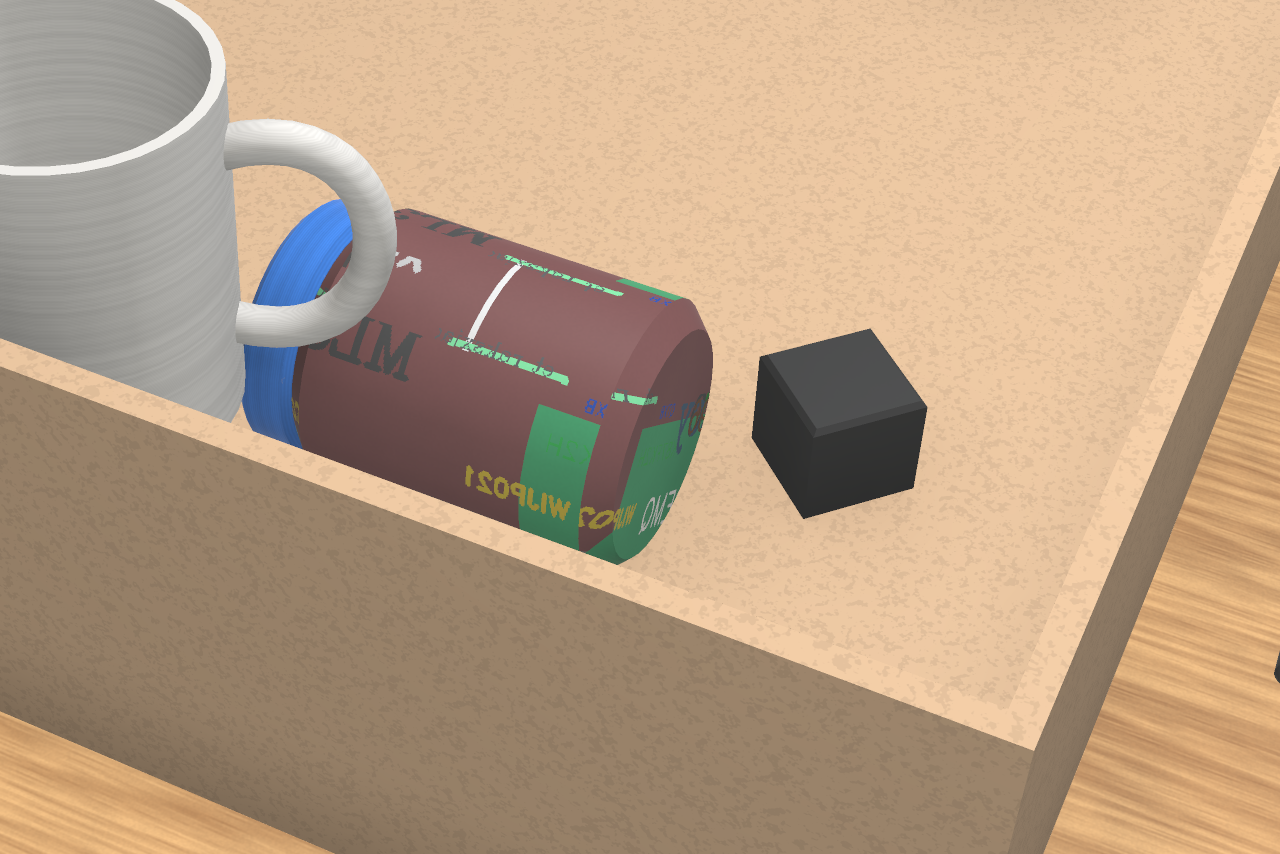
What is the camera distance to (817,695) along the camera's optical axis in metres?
0.39

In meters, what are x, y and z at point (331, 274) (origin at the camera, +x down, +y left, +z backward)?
(-0.037, 0.074, -0.531)

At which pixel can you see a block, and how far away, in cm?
[838,422], 55.0 cm

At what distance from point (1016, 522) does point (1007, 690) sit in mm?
57

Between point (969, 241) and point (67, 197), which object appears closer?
point (67, 197)

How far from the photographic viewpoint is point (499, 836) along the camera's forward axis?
0.46 m

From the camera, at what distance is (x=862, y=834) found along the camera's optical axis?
0.41 meters

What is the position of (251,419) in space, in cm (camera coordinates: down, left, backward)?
(-0.2, 9.7, -54.8)

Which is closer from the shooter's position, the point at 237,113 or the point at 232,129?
the point at 232,129

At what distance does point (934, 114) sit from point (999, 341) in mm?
109

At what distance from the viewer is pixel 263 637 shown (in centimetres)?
45.0

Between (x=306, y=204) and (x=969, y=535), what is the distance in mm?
225

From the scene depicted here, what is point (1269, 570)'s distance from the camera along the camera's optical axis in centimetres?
56.7

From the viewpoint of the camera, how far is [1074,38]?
735 mm

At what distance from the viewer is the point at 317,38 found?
0.72 m

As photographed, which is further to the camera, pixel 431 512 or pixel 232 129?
pixel 232 129

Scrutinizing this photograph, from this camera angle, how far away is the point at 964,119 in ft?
2.29

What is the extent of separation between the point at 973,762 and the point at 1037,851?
0.11 metres
